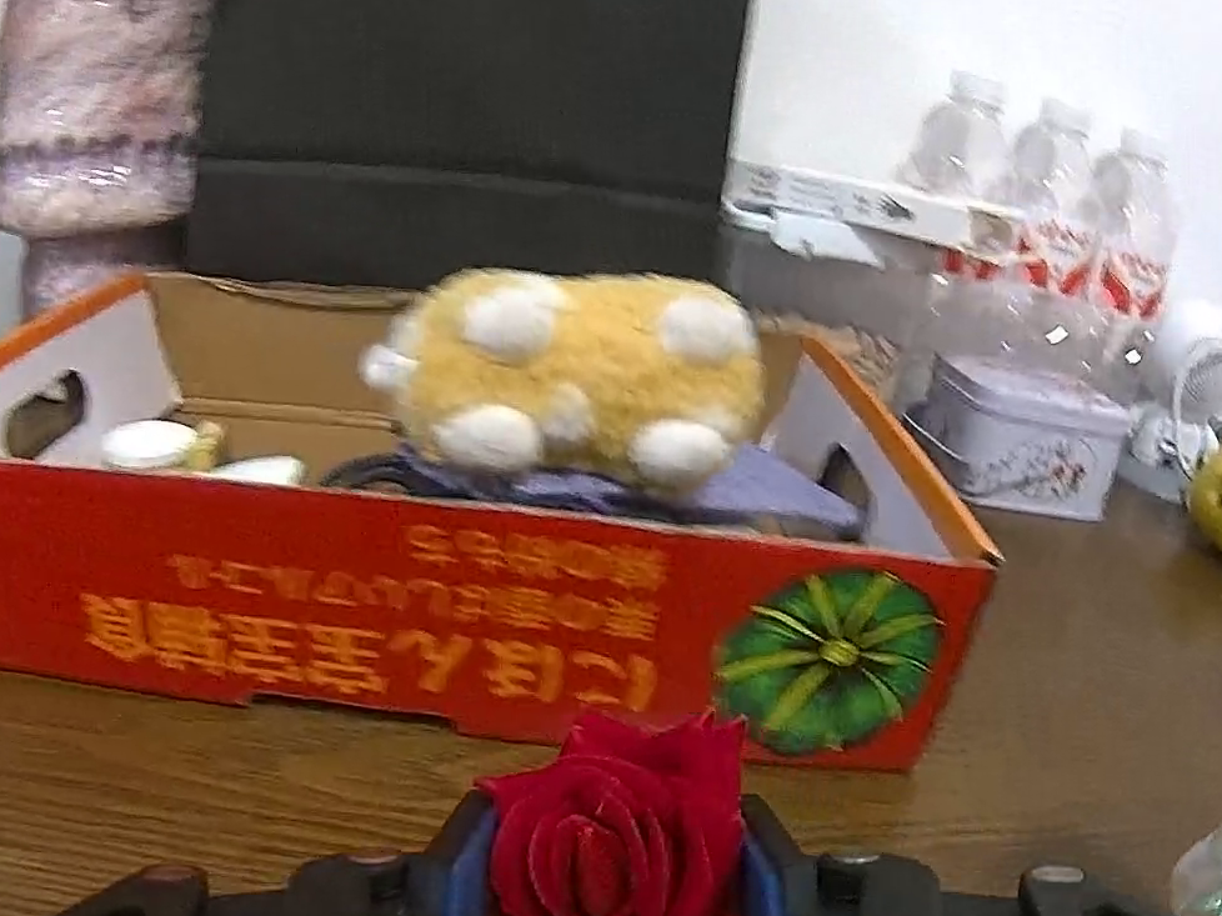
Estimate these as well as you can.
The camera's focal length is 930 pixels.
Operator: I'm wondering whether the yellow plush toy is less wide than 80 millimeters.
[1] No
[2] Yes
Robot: 2
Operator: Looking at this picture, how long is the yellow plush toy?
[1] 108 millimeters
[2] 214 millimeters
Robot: 1
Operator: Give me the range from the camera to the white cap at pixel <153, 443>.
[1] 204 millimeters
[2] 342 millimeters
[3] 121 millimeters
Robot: 2
